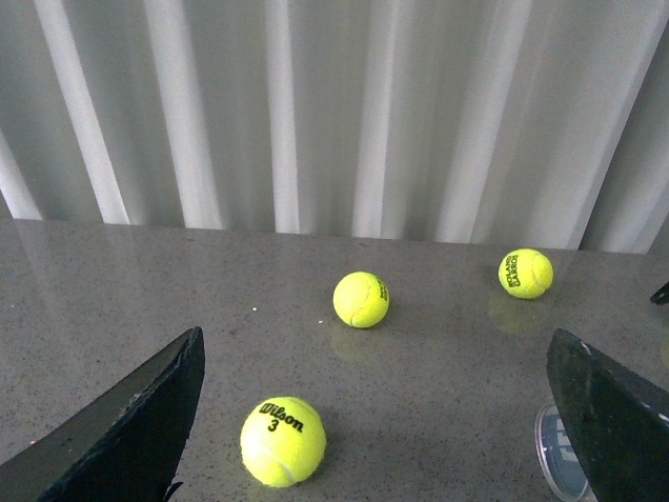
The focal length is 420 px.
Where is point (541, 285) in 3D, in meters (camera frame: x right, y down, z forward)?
(0.276, 0.046, 0.557)

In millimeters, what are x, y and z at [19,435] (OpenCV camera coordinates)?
(-280, 163, 366)

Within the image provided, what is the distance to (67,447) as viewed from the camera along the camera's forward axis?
6.2 cm

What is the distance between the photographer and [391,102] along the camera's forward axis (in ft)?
1.932

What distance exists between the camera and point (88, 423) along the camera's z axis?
67 mm

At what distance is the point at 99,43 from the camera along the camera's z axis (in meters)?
0.570

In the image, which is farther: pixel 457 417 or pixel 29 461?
pixel 457 417

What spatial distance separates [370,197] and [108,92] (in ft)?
1.363

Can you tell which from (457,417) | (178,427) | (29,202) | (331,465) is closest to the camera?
(178,427)

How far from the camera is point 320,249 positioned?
673 millimetres

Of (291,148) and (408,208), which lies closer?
(291,148)

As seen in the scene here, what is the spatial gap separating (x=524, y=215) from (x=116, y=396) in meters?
0.738

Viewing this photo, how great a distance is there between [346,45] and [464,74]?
169 millimetres

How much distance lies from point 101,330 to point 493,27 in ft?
2.028

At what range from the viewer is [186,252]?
64.5cm

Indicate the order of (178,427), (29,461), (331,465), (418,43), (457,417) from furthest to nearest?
(418,43)
(457,417)
(331,465)
(178,427)
(29,461)

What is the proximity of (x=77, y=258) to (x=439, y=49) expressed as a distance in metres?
0.596

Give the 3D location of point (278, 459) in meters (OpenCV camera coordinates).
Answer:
(-0.042, 0.156, 0.310)

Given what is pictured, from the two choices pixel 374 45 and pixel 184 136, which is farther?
pixel 184 136

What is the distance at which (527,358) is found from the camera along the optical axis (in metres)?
0.486

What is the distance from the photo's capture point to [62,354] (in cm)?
45.1

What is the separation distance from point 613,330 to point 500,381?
0.673 feet

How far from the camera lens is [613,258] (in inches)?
27.73
